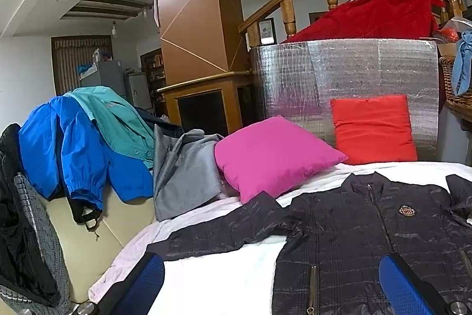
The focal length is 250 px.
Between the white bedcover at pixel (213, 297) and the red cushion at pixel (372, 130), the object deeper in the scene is the red cushion.
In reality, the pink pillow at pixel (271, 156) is 35.7 centimetres wide.
